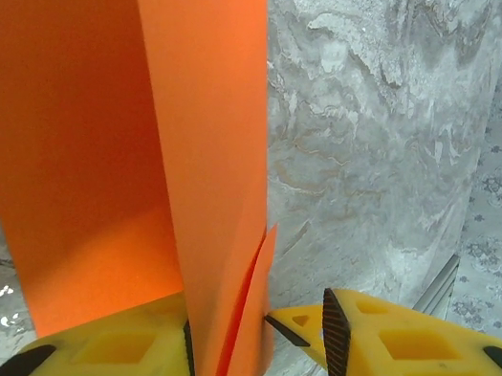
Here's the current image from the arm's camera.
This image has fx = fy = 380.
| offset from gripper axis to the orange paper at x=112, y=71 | 41 millimetres to the left, 53 millimetres up |
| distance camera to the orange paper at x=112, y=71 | 97 millimetres |
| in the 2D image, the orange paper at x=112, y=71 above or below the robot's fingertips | above |
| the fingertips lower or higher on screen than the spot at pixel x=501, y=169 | lower |
